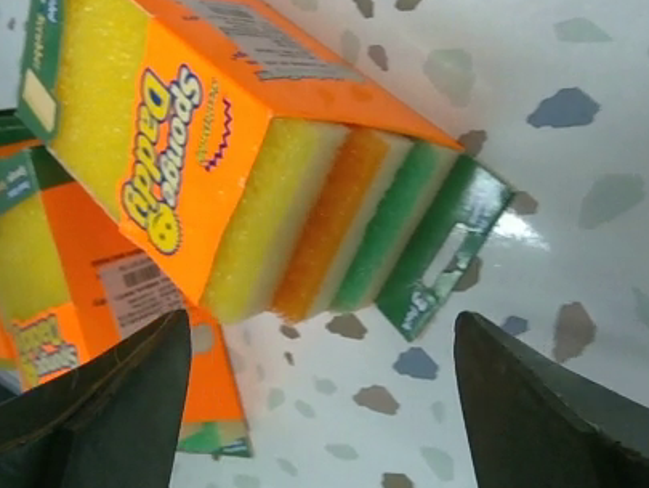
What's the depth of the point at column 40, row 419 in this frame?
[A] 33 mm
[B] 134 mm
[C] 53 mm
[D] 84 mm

[D]

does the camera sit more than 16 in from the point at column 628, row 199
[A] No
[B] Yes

[A]

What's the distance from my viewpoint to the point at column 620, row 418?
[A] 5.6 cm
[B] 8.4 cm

[B]

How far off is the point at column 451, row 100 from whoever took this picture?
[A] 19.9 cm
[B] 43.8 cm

[A]

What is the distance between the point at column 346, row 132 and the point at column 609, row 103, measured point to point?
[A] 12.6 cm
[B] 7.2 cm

[B]

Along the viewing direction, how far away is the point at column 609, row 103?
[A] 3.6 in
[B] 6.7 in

[B]

